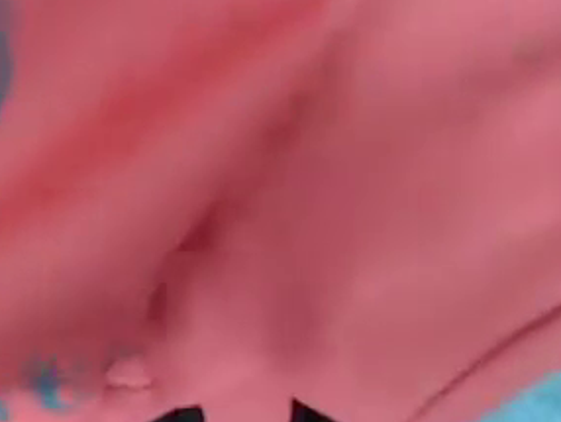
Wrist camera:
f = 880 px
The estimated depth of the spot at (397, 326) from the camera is 13.9 cm.
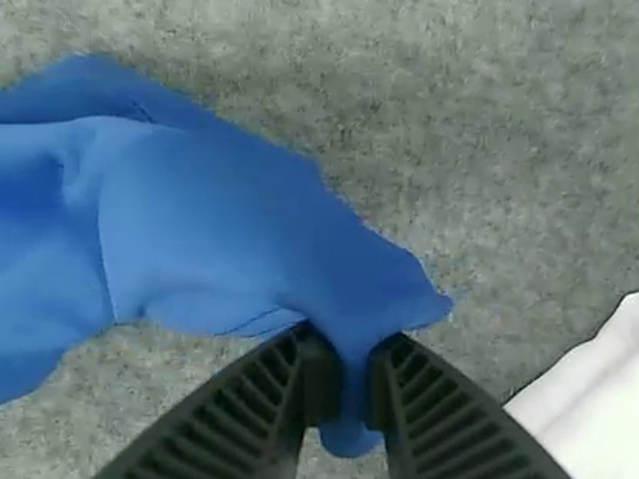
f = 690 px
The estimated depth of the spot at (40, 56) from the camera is 27.6 cm.
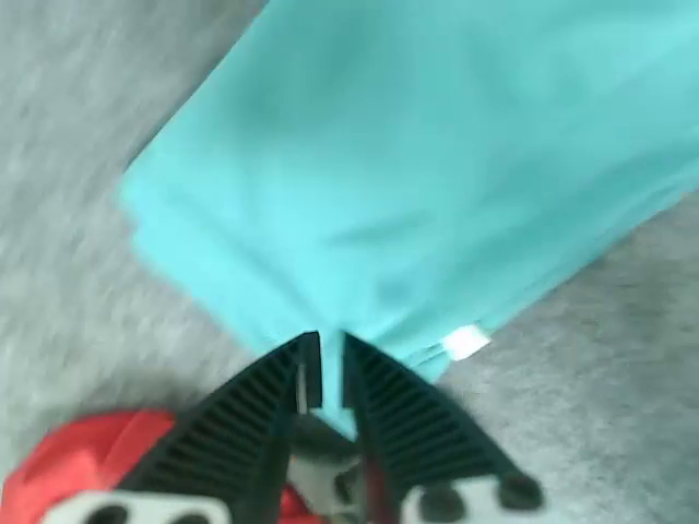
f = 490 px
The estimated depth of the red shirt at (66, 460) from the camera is 21.0 cm.
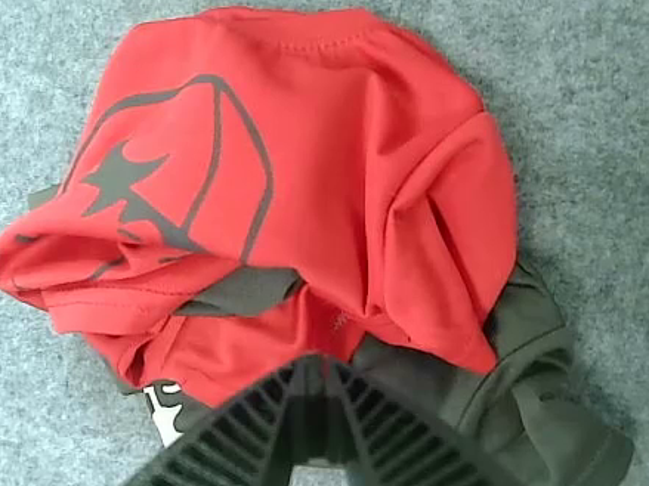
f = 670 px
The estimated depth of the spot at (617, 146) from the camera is 27.8 cm.
